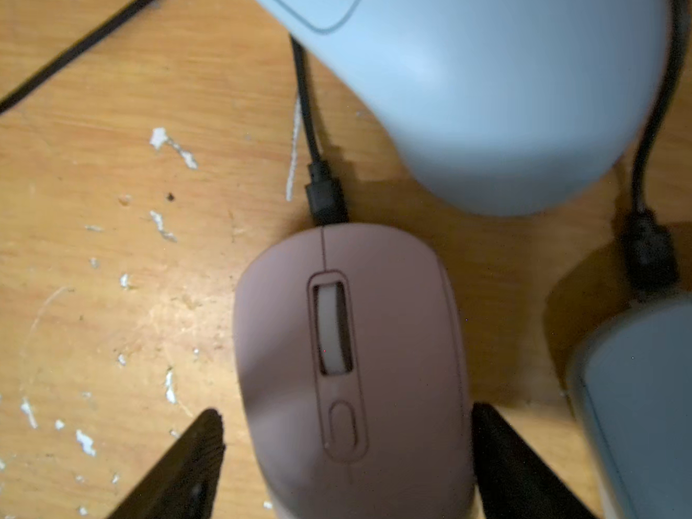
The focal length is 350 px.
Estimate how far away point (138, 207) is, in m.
0.111
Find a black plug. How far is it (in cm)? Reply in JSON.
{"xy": [646, 242], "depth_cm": 8.7}
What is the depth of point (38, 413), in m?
0.134
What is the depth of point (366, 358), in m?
0.075
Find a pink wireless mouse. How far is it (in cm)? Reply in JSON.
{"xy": [381, 495], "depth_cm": 7.1}
